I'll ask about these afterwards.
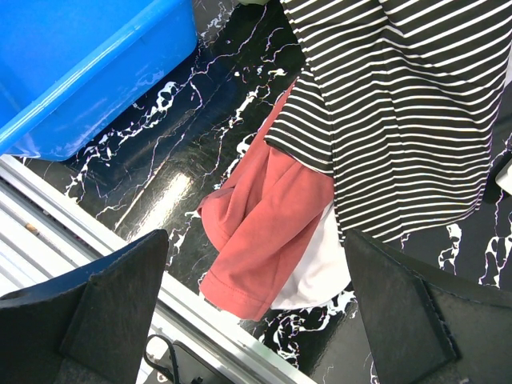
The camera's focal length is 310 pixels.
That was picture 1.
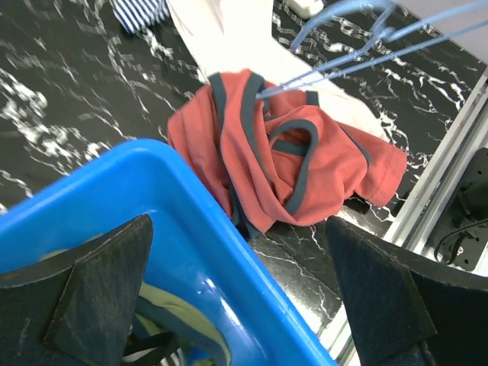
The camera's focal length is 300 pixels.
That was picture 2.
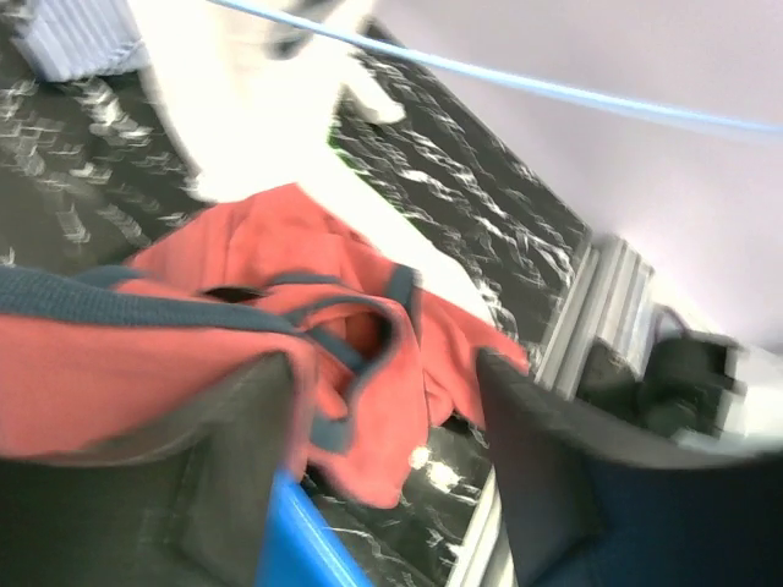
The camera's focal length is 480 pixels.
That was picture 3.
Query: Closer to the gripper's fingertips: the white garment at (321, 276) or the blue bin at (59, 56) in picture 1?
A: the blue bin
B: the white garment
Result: B
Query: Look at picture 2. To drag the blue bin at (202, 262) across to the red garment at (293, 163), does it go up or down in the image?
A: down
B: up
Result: B
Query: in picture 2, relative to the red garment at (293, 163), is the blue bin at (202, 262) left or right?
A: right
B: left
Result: B
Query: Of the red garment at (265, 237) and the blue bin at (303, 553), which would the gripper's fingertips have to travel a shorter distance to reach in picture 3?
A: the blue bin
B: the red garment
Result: A
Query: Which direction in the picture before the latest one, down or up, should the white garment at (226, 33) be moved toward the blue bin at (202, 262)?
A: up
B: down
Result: B
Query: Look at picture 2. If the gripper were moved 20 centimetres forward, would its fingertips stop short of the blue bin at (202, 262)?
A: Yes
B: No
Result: B
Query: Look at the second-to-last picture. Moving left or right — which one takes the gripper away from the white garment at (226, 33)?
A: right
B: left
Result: A
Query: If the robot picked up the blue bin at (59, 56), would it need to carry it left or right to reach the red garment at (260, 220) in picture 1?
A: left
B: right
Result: B
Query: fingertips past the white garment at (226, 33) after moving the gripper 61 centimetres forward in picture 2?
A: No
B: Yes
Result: B
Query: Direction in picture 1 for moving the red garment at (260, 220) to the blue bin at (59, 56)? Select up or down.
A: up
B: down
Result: A
